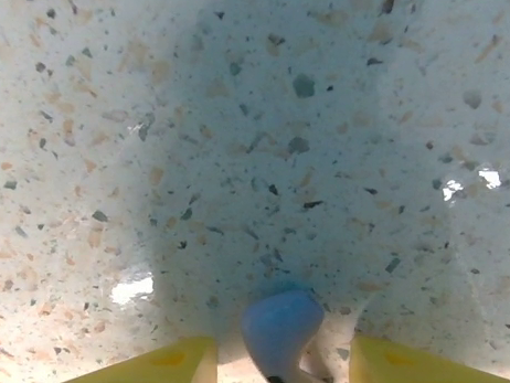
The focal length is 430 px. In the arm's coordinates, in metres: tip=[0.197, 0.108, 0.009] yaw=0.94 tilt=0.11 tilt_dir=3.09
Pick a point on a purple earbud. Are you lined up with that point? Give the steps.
Purple earbud: pixel (286, 346)
Where the gripper would land: (282, 358)
Gap right in the image ≈ 0.001 m
Gap up in the image ≈ 0.009 m
Image right, in the arm's axes = (cos(yaw), sin(yaw)) = (cos(0.94), sin(0.94)) = (0.590, 0.808)
Image up, in the arm's axes = (-sin(yaw), cos(yaw)) = (-0.808, 0.590)
Move = gap right × image right + gap up × image up = 0.001 × (0.590, 0.808) + 0.009 × (-0.808, 0.590) = (-0.007, 0.006) m
Goal = tip + move = (0.197, 0.108) + (-0.007, 0.006) = (0.190, 0.114) m
Distance to move = √((-0.007)² + 0.006²) = 0.009 m
Lined up (within 0.02 m)? 0.009 < 0.02, so yes
